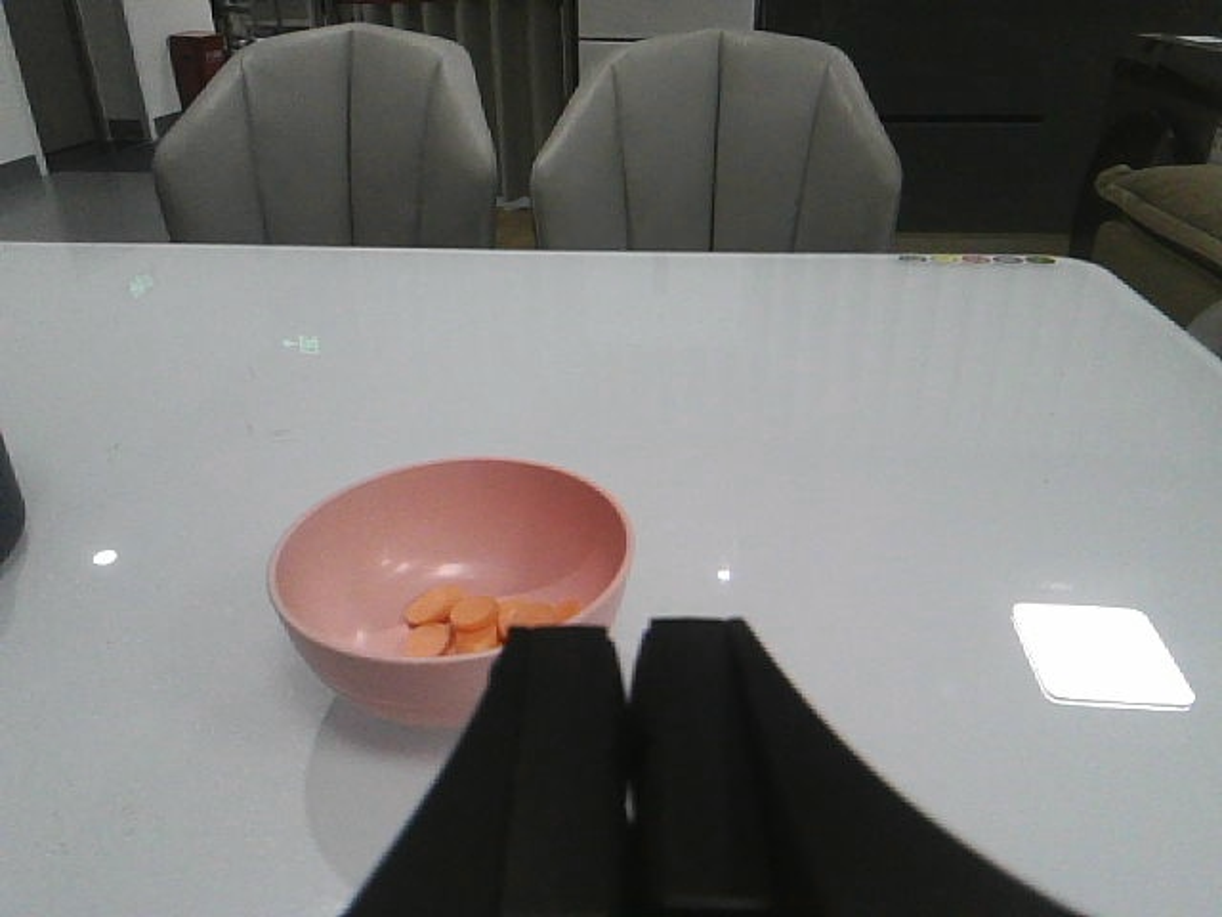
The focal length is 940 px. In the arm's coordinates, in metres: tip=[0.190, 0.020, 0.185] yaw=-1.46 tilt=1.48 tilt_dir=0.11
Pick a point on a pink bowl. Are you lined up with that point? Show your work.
Pink bowl: pixel (499, 526)
Where the gripper would land if it went straight down: (629, 694)
Offset right in the picture ≈ -0.061 m
Offset up in the picture ≈ 0.272 m
Picture right, in the arm's axes = (cos(yaw), sin(yaw)) = (cos(-1.46), sin(-1.46)) = (0.111, -0.994)
Picture up, in the arm's axes = (-sin(yaw), cos(yaw)) = (0.994, 0.111)
Move = offset right * picture right + offset up * picture up = -0.061 * (0.111, -0.994) + 0.272 * (0.994, 0.111) = (0.264, 0.091) m
Target = tip + move = (0.190, 0.020) + (0.264, 0.091) = (0.454, 0.111) m
Distance to move = sqrt(0.264^2 + 0.091^2) = 0.279 m
Lined up (within 0.02 m)? 0.279 >= 0.02, so no
